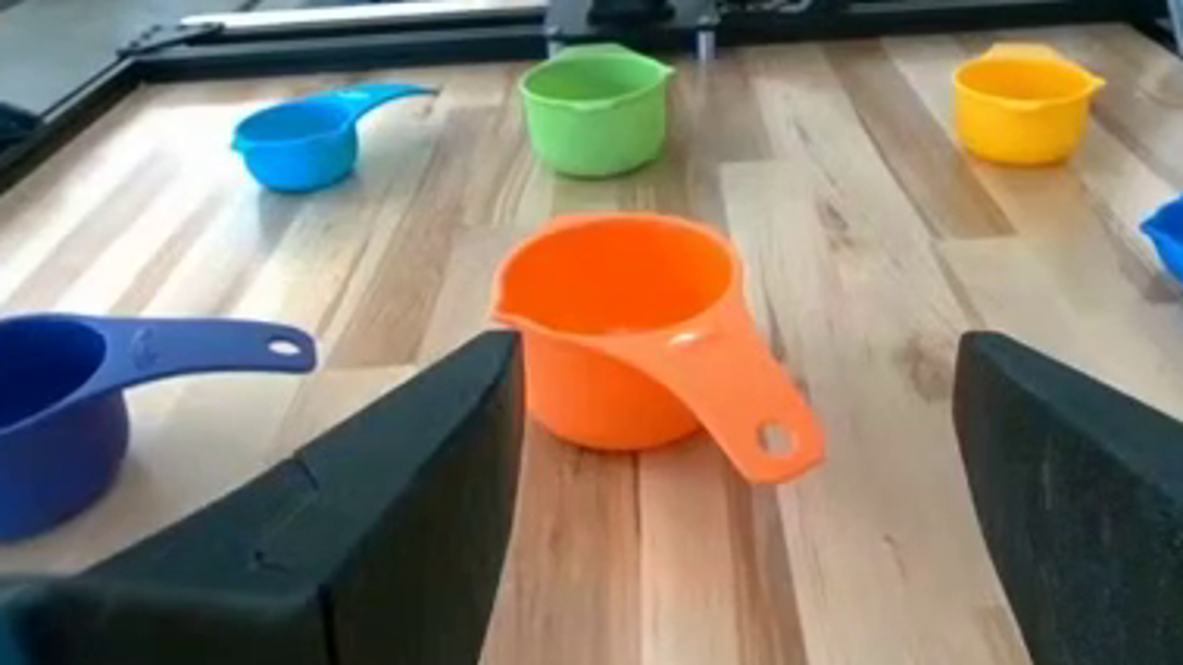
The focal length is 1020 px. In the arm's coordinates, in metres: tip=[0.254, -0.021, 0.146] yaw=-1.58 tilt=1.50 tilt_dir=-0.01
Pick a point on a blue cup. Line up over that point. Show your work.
Blue cup: at (7, 463)
Going straight down, the gripper lands: below the picture
Error right in the picture ≈ -0.220 m
Error up in the picture ≈ 0.156 m
Picture right, in the arm's axes = (cos(yaw), sin(yaw)) = (cos(-1.58), sin(-1.58)) = (-0.009, -1.000)
Picture up, in the arm's axes = (-sin(yaw), cos(yaw)) = (1.000, -0.009)
Move = error right × picture right + error up × picture up = -0.220 × (-0.009, -1.000) + 0.156 × (1.000, -0.009) = (0.158, 0.219) m
Target = tip + move = (0.254, -0.021) + (0.158, 0.219) = (0.412, 0.198) m
Length of the move = √(0.158² + 0.219²) = 0.270 m
Lined up already (within 0.02 m)? 0.270 ≥ 0.02, so no
